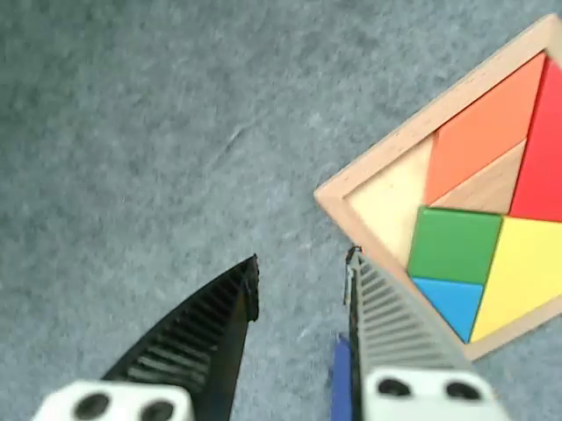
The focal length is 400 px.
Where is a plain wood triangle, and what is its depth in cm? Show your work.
Pixel: (486, 192)
Edge pixels: (477, 172), (506, 213)
Span in pixels = sqrt((506 - 477)^2 + (213 - 172)^2) = 50 px
True span ≈ 2.3 cm
Distance from the camera = focal length * true span / span in pixels = 400 * 2.3 / 50 = 18.4 cm
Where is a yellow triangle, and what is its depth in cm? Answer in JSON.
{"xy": [525, 278], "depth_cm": 18.5}
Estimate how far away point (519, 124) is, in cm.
16.4
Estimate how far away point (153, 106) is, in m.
0.189
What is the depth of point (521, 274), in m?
0.185
